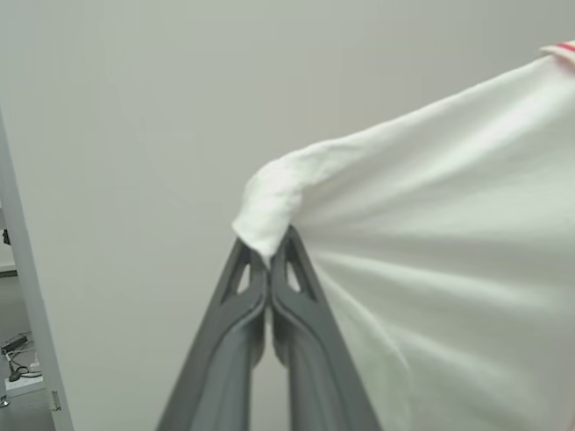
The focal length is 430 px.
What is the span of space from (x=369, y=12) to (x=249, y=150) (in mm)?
242

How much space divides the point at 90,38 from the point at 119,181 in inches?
7.54

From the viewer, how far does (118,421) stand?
0.657 meters

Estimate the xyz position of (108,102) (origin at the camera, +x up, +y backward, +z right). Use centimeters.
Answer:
(15.2, -55.4, -24.1)

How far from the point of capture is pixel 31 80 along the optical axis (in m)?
0.537

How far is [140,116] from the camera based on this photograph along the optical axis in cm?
56.2

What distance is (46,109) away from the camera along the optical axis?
1.793ft

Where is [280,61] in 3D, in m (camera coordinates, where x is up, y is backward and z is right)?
(0.207, -0.571, -0.009)

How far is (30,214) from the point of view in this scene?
57.6cm

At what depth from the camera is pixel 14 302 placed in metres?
2.253

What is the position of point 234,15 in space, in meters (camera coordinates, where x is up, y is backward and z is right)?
(0.263, -0.550, -0.070)

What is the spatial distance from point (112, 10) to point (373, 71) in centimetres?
35.4

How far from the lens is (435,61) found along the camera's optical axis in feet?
1.947

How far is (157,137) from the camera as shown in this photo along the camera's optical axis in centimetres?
57.0

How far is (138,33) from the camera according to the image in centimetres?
54.1

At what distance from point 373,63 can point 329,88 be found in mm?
69

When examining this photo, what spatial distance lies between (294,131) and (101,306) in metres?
0.380

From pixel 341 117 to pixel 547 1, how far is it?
323mm
